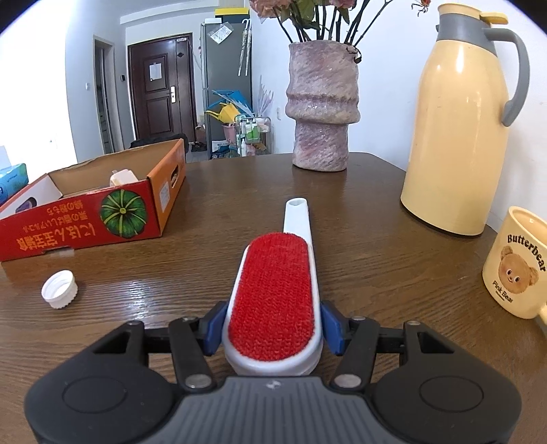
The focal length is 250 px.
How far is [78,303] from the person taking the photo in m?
0.178

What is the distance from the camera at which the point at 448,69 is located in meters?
0.186

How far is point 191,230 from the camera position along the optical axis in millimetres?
278

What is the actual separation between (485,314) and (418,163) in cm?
20.4

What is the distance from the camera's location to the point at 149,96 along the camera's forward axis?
3.479m

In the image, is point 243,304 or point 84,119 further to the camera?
point 84,119

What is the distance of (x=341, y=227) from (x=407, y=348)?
0.220 meters

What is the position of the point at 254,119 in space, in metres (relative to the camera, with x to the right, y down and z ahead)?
(-0.153, -0.965, 1.749)

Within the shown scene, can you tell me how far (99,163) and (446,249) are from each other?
57.5 cm

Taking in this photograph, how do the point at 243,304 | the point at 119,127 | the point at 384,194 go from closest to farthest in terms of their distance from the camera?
the point at 243,304 → the point at 384,194 → the point at 119,127

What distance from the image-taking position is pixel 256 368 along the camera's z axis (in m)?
0.095

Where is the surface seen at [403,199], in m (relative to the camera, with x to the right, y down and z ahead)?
(0.184, -0.068, 0.329)

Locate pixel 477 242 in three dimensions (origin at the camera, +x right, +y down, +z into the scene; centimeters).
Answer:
(26.6, -0.6, 25.6)

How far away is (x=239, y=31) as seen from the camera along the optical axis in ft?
6.621

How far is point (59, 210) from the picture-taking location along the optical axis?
0.212 meters

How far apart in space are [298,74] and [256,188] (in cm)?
21.2

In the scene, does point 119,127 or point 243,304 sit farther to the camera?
point 119,127

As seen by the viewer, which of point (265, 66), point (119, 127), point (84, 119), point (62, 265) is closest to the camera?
point (62, 265)

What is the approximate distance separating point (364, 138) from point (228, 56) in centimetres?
240.9

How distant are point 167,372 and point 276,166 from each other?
41.2 centimetres

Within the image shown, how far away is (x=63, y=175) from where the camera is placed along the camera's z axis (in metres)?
0.373

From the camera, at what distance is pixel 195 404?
4.6 cm

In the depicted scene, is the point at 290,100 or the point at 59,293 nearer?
the point at 59,293
